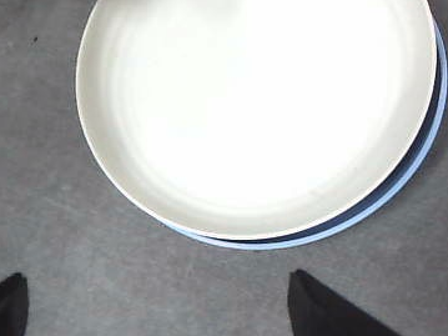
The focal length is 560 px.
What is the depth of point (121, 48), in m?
0.38
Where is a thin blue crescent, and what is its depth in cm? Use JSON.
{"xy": [424, 148], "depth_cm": 29.7}
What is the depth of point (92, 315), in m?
0.34
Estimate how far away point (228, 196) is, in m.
0.33
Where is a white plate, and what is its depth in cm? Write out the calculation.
Pixel: (253, 64)
Opposite edges: (90, 148), (429, 2)
Apparent span = √((429 - 90)² + (148 - 2)²) = 369 px
True span ≈ 20.8 cm
Depth = focal length × true span / apparent span = 560 × 20.8 / 369 = 31.6 cm
